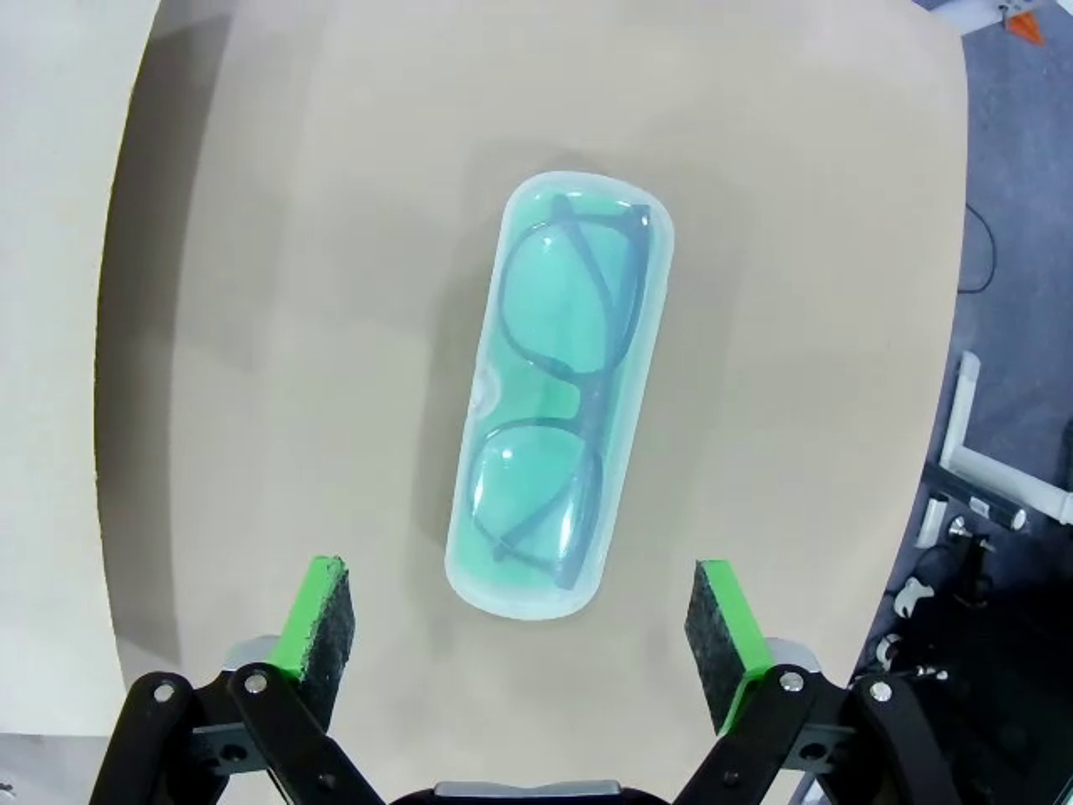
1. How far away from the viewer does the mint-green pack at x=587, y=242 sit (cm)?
20 cm.
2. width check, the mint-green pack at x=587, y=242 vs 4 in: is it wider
No.
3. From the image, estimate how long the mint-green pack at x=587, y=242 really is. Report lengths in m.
0.17 m.
